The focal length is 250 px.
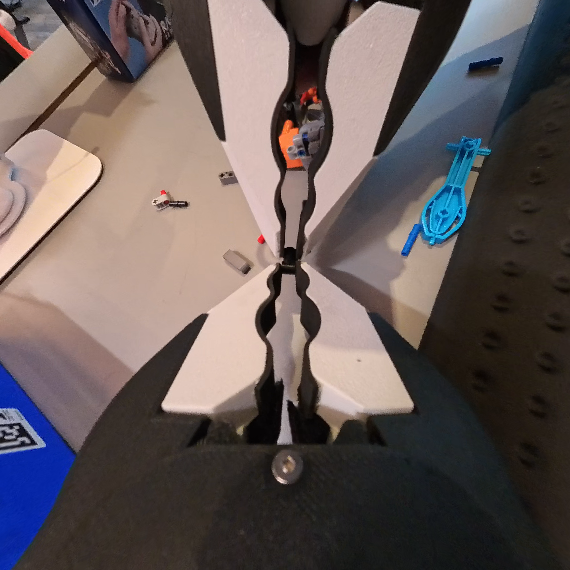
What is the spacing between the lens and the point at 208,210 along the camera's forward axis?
22.6 cm

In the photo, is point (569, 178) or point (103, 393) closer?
point (569, 178)

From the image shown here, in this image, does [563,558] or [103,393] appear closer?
[563,558]

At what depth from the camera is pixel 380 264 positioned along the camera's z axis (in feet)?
0.573

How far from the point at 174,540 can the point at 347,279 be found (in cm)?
15.6

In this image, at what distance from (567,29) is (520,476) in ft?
1.012

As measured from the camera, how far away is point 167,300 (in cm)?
20.1

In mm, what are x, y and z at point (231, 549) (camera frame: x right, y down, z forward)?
(-8, 41, 39)

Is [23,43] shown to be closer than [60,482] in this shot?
No

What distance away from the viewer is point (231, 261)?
0.633ft

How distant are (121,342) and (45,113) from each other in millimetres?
371

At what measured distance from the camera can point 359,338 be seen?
0.082 meters

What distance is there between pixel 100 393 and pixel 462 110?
35.7cm

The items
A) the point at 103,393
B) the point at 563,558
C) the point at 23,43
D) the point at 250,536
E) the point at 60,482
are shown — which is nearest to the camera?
the point at 250,536

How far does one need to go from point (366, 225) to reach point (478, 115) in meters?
0.132

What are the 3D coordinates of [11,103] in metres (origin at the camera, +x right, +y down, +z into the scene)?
(-0.395, -0.262, 0.381)

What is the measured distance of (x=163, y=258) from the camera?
0.711 feet

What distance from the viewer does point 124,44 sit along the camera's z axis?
30.7 centimetres

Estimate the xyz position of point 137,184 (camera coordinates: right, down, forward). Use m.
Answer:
(-0.147, -0.101, 0.259)

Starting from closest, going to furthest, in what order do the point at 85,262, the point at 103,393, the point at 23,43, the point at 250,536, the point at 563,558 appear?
the point at 250,536 → the point at 563,558 → the point at 103,393 → the point at 85,262 → the point at 23,43

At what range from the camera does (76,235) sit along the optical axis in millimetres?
250

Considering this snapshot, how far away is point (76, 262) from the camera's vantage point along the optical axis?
0.777 ft

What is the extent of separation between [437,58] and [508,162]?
0.412 ft
